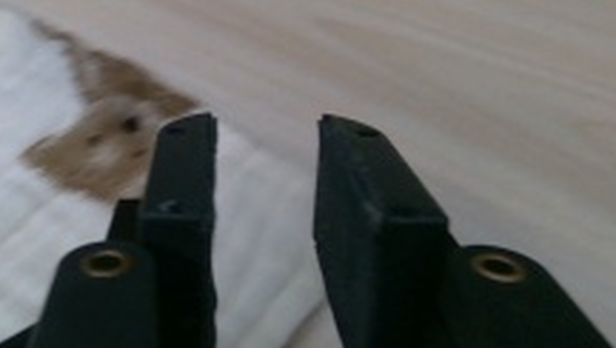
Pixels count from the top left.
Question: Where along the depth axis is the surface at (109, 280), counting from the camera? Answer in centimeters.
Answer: 6.6 cm

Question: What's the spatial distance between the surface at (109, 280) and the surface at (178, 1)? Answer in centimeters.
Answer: 13.4 cm

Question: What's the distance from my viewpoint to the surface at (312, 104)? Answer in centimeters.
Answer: 17.0 cm

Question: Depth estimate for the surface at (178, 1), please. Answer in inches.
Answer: 7.2 in

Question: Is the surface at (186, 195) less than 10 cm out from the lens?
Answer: yep

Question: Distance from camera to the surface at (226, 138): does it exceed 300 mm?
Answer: nope

